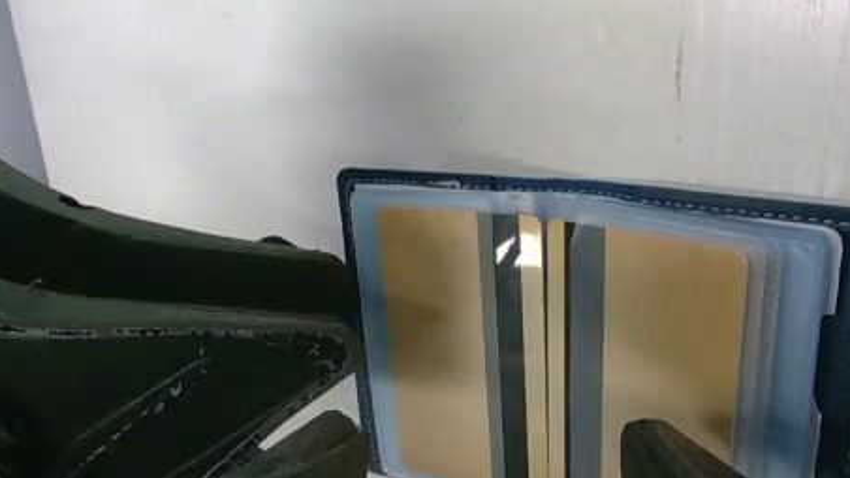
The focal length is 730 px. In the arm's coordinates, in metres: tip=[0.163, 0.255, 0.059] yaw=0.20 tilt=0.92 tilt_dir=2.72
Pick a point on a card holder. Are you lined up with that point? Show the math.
Card holder: pixel (828, 262)
Where the gripper would land if lowered vertically: (619, 378)
Gap right in the image ≈ 0.043 m
Gap up in the image ≈ 0.037 m
Image right, in the arm's axes = (cos(yaw), sin(yaw)) = (cos(0.20), sin(0.20)) = (0.980, 0.199)
Image up, in the arm's axes = (-sin(yaw), cos(yaw)) = (-0.199, 0.980)
Move = gap right * image right + gap up * image up = 0.043 * (0.980, 0.199) + 0.037 * (-0.199, 0.980) = (0.035, 0.045) m
New position = tip + move = (0.163, 0.255) + (0.035, 0.045) = (0.198, 0.300) m
Length of the move = sqrt(0.035^2 + 0.045^2) = 0.057 m
Lined up (within 0.02 m)? 0.057 >= 0.02, so no
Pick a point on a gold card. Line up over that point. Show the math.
Gold card: pixel (672, 290)
Where the gripper would land if lowered vertically: (619, 378)
Gap right in the image ≈ 0.012 m
Gap up in the image ≈ 0.025 m
Image right, in the arm's axes = (cos(yaw), sin(yaw)) = (cos(0.20), sin(0.20)) = (0.980, 0.199)
Image up, in the arm's axes = (-sin(yaw), cos(yaw)) = (-0.199, 0.980)
Move = gap right * image right + gap up * image up = 0.012 * (0.980, 0.199) + 0.025 * (-0.199, 0.980) = (0.007, 0.027) m
New position = tip + move = (0.163, 0.255) + (0.007, 0.027) = (0.170, 0.282) m
Length of the move = sqrt(0.007^2 + 0.027^2) = 0.028 m
Lined up to begin with (within 0.02 m)? 0.028 >= 0.02, so no
